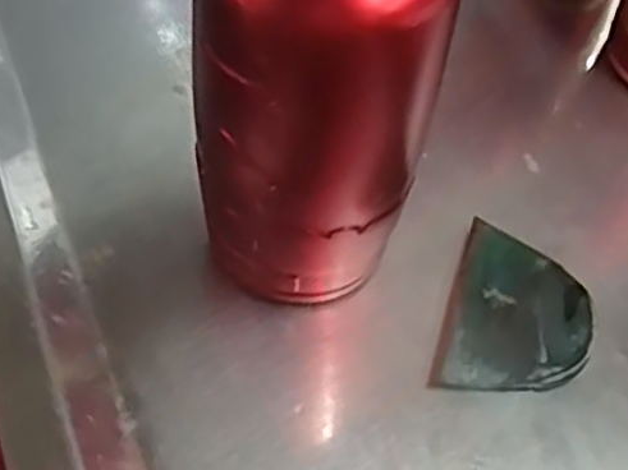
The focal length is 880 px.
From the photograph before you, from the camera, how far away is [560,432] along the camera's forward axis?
0.345m

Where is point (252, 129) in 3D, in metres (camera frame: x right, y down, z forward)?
(-0.020, -0.035, 0.289)

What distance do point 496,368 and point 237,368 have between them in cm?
10.3

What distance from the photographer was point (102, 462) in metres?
0.314

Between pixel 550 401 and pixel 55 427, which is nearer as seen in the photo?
pixel 55 427

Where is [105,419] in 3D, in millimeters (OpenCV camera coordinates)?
(-76, 68, 323)

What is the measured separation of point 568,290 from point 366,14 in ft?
0.574

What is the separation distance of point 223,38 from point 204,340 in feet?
0.454

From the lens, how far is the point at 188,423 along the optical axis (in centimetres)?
33.0

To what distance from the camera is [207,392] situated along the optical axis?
1.110 ft

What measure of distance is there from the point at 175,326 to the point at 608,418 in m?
0.178

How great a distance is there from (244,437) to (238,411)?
11 mm

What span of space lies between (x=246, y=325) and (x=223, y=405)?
0.133 ft

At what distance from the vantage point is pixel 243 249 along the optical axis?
0.343 metres

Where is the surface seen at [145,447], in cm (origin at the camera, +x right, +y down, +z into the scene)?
(-6.2, 7.8, 32.3)

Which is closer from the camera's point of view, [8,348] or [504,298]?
[8,348]

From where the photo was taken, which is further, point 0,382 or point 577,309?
point 577,309

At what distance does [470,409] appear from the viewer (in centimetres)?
34.6

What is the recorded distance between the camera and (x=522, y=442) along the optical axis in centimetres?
34.0

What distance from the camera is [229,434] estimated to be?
328 millimetres

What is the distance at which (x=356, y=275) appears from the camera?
36.3cm
